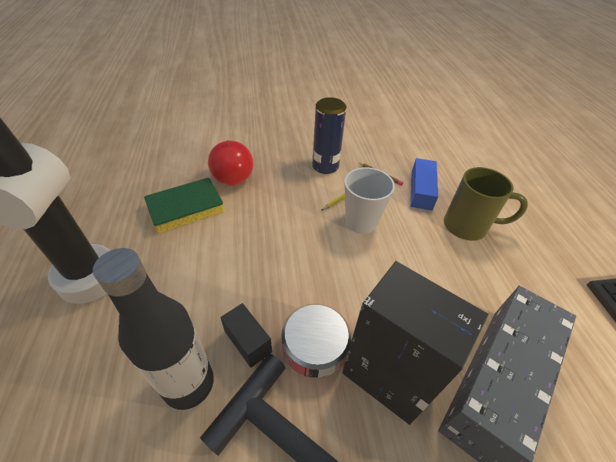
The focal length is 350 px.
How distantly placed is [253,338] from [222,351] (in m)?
0.06

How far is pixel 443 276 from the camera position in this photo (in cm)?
53.3

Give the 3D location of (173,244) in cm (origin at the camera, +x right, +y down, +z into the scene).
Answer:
(-21.1, 2.1, 55.5)

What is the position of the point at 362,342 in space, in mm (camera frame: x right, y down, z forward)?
(54, 110, 350)

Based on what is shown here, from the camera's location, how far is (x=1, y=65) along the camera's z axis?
0.94 metres

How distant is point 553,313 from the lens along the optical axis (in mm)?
414

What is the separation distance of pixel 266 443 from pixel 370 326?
181mm

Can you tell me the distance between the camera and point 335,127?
0.61m

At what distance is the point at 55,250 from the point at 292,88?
686mm

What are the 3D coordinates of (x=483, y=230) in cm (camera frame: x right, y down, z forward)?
(28.1, -0.1, 56.7)

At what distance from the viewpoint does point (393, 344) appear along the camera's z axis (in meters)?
0.32

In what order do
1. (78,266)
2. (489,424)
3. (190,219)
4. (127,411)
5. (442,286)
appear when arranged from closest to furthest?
(489,424) < (127,411) < (78,266) < (442,286) < (190,219)

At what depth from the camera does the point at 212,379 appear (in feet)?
1.35

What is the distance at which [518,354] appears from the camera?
1.242ft

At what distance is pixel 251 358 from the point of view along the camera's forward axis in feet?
1.36

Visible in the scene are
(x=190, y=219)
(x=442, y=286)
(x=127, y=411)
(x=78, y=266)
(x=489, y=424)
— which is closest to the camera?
(x=489, y=424)

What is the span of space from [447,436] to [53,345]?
0.48 meters

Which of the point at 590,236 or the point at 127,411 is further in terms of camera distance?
the point at 590,236

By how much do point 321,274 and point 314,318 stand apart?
99mm

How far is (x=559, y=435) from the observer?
39.3 centimetres

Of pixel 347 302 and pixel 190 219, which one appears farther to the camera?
pixel 190 219

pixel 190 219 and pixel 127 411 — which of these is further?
pixel 190 219

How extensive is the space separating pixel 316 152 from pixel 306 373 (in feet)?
1.30
